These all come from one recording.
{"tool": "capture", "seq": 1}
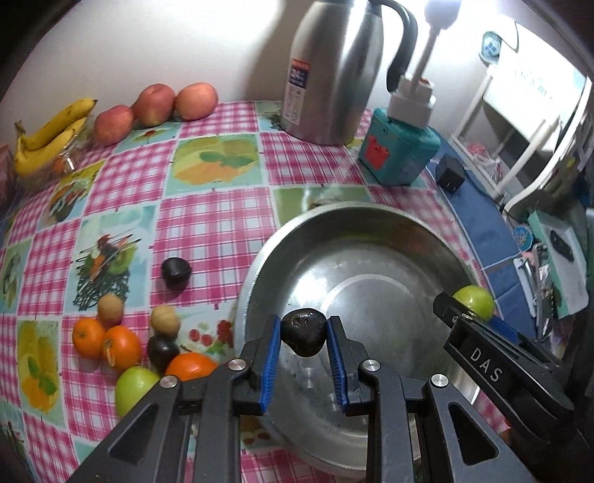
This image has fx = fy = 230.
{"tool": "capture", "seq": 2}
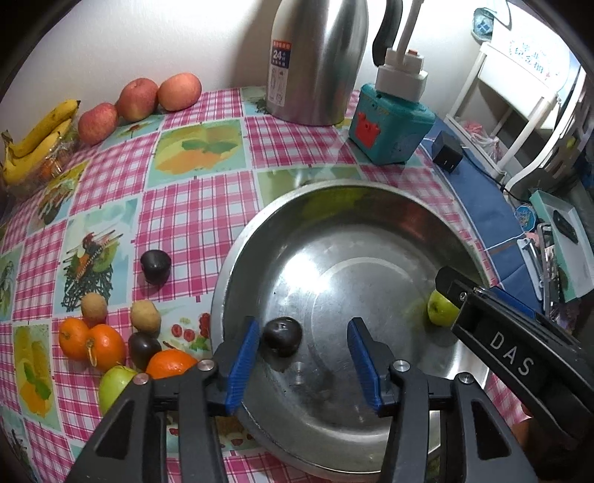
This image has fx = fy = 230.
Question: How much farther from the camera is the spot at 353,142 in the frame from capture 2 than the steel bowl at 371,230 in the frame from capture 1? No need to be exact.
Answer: 55mm

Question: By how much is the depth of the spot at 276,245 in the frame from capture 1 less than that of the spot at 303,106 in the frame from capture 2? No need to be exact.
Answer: 81mm

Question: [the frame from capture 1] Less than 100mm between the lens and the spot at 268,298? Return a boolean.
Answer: False

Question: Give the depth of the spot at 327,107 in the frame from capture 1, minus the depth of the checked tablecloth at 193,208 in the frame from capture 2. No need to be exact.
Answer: 59mm

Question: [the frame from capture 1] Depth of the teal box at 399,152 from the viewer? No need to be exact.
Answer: 227mm

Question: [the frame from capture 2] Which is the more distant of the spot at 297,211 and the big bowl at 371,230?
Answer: The big bowl at 371,230

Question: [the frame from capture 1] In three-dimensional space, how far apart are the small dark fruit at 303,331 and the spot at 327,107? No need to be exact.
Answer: 281mm

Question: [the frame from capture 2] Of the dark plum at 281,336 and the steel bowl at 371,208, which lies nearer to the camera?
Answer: The dark plum

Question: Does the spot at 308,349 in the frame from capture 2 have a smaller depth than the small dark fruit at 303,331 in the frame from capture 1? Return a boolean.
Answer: False

